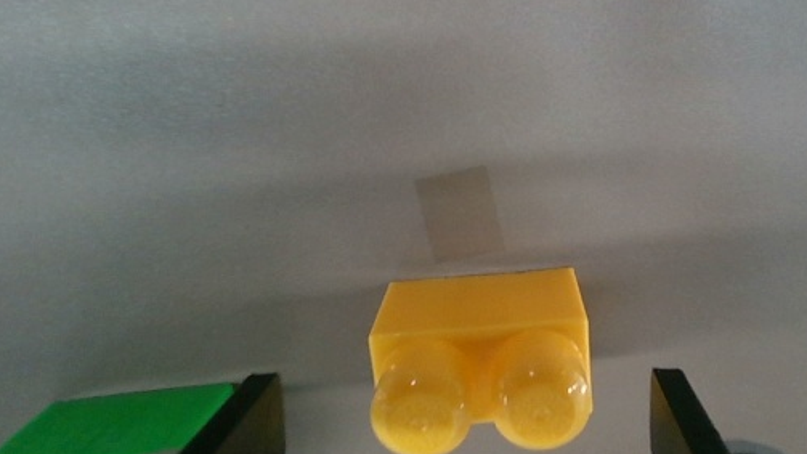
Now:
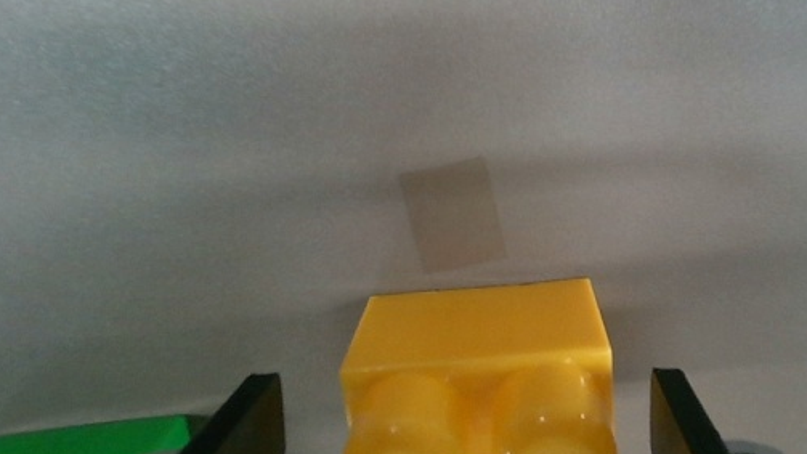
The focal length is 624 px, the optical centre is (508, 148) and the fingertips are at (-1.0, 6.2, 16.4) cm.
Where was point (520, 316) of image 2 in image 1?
[515, 296]
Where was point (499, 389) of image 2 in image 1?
[497, 351]
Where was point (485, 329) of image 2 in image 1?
[486, 305]
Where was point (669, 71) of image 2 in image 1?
[638, 96]
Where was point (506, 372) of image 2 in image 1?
[503, 337]
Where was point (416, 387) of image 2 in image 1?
[430, 349]
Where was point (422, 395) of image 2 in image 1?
[436, 354]
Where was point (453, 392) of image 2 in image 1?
[460, 352]
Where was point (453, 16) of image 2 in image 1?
[460, 50]
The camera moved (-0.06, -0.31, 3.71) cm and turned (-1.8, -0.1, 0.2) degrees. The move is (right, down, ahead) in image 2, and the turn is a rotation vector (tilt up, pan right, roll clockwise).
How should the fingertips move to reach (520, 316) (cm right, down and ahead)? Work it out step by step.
Match in image 1: (515, 296)
Lens distortion: small
With the camera's turn undone = (515, 296) rotated by (1.8, 0.1, -0.2) degrees = (517, 275)
Disparity in y = 275 - 316 = -41 px
Pixels from centre = 275 - 148 = 127 px
Depth = (focal length * move down - pixels from centre * move ahead) / disparity = (624 * (-0.31) - 127 * 3.71) / (-41) = (-193.44 - 471.17) / (-41) = -664.61 / (-41) = 16.2 cm
Right of the camera = (x - centre x) * depth / focal length = (520 - 508) * 16.2 / 624 = 0.3 cm
Down from the camera = (y - centre y) * depth / focal length = (316 - 148) * 16.2 / 624 = 4.4 cm
Offset = (right, down, depth) - fingertips = (0.3, 4.4, 16.2) - (-1.0, 6.2, 16.4) = (1.3, -1.8, -0.2) cm
Is that point where the fingertips would close? no
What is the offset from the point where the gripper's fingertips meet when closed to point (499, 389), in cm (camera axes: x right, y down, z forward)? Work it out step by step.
Match in image 1: (497, 351)
Lens distortion: small
With the camera's turn undone = (497, 351) rotated by (1.8, 0.1, -0.2) degrees = (499, 330)
Disparity in y = 330 - 389 = -59 px
Pixels from centre = 330 - 148 = 182 px
Depth = (focal length * move down - pixels from centre * move ahead) / disparity = (624 * (-0.31) - 182 * 3.71) / (-59) = (-193.44 - 675.22) / (-59) = -868.66 / (-59) = 14.7 cm
Right of the camera = (x - centre x) * depth / focal length = (499 - 508) * 14.7 / 624 = -0.2 cm
Down from the camera = (y - centre y) * depth / focal length = (389 - 148) * 14.7 / 624 = 5.7 cm
Offset = (right, down, depth) - fingertips = (-0.2, 5.7, 14.7) - (-1.0, 6.2, 16.4) = (0.8, -0.5, -1.7) cm
Is that point where the fingertips would close? yes
